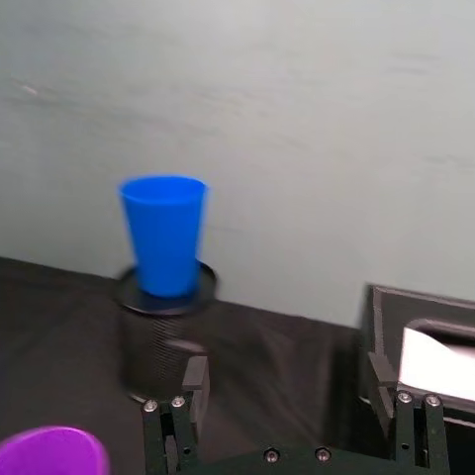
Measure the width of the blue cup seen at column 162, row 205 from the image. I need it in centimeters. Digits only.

4.9

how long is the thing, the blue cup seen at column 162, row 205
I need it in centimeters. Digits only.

10.3

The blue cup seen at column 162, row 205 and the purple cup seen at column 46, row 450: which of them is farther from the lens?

blue cup

